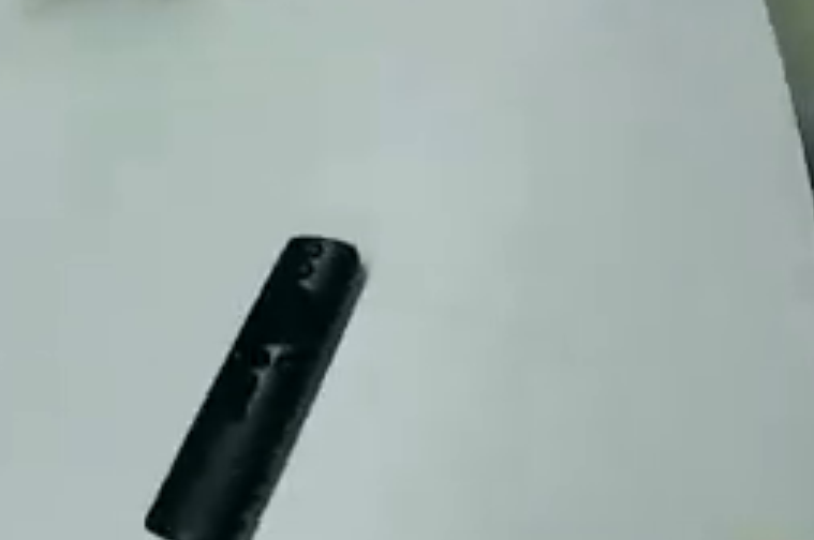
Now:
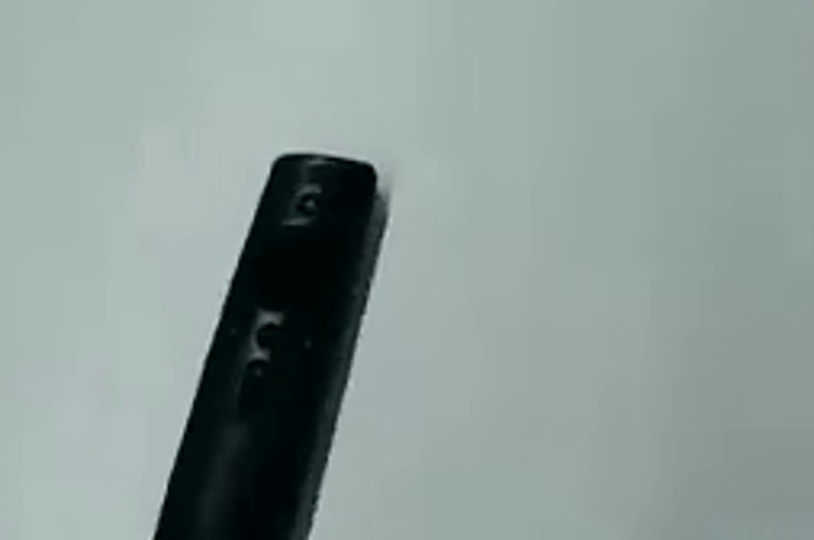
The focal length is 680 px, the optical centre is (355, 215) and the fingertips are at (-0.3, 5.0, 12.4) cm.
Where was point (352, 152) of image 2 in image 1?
[342, 236]
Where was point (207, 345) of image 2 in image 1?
[228, 371]
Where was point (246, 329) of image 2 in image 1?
[254, 357]
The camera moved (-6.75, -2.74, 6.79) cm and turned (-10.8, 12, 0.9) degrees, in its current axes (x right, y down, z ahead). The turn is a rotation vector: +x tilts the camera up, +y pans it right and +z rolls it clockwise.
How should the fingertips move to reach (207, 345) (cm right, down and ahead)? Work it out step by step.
Match in image 1: (228, 371)
Lens distortion: small
With the camera's turn undone = (228, 371) rotated by (10.8, -12, -0.9) degrees = (79, 248)
Disparity in x = 79 - 207 = -128 px
Pixels from centre = 79 - 355 = -276 px
Depth = (focal length × move right - pixels from centre × move ahead) / disparity = (680 × (-6.75) - (-276) × 6.79) / (-128) = (-4590 - (-1874.04)) / (-128) = -2715.96 / (-128) = 21.2 cm
Right of the camera ≈ -4.8 cm
Down from the camera ≈ 4.2 cm
Offset = (right, down, depth) - fingertips = (-4.8, 4.2, 21.2) - (-0.3, 5.0, 12.4) = (-4.5, -0.8, 8.8) cm
Between the fingers? no
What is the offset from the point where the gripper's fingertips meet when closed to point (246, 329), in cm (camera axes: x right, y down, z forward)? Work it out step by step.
Match in image 1: (254, 357)
Lens distortion: small
With the camera's turn undone = (254, 357) rotated by (10.8, -12, -0.9) degrees = (106, 233)
Disparity in x = 106 - 246 = -140 px
Pixels from centre = 106 - 355 = -249 px
Depth = (focal length × move right - pixels from centre × move ahead) / disparity = (680 × (-6.75) - (-249) × 6.79) / (-140) = (-4590 - (-1690.71)) / (-140) = -2899.29 / (-140) = 20.7 cm
Right of the camera = (x - centre x) × depth / focal length = (246 - 355) × 20.7 / 680 = -3.3 cm
Down from the camera = (y - centre y) × depth / focal length = (329 - 215) × 20.7 / 680 = 3.5 cm
Offset = (right, down, depth) - fingertips = (-3.3, 3.5, 20.7) - (-0.3, 5.0, 12.4) = (-3.0, -1.5, 8.3) cm
Between the fingers? no
